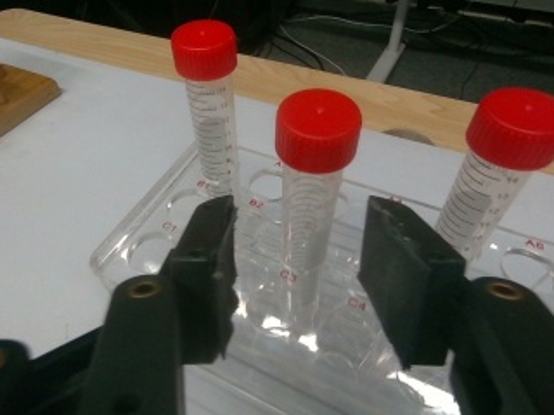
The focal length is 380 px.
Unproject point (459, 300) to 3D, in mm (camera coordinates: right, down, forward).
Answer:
(35, 18, 73)

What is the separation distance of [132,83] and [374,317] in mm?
306

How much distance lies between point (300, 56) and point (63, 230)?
1512mm

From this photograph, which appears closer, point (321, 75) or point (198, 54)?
point (198, 54)

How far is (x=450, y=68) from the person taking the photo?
1.48 m

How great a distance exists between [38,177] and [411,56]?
1595 mm

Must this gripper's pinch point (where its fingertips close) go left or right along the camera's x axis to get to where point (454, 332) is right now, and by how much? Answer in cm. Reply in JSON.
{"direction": "right", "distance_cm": 3.0}

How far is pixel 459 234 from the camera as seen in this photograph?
120 millimetres

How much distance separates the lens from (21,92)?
298 mm

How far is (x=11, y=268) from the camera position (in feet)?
0.69

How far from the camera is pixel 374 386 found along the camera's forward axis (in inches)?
4.17

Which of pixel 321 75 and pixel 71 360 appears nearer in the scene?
pixel 71 360

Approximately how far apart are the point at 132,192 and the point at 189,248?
0.19m

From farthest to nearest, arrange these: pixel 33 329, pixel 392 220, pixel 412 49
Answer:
pixel 412 49
pixel 33 329
pixel 392 220

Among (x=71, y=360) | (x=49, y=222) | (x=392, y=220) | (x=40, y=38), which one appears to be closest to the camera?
(x=71, y=360)

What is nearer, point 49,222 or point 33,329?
point 33,329

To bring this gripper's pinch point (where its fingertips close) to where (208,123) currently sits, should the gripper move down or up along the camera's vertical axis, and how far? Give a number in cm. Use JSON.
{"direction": "up", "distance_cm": 3.7}

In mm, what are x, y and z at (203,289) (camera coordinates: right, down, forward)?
(-14, 16, 71)

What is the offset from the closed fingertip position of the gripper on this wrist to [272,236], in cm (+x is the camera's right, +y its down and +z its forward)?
(-0.6, 0.4, 2.7)

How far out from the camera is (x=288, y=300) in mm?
123

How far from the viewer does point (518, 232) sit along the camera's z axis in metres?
0.23

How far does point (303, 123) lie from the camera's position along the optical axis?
0.288ft

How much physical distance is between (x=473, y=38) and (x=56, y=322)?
6.221ft

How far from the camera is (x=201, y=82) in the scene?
0.400ft

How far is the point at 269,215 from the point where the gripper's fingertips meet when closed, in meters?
0.03

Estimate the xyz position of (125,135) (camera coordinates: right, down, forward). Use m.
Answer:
(-0.117, -0.056, 0.286)

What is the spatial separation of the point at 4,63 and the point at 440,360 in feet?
1.48
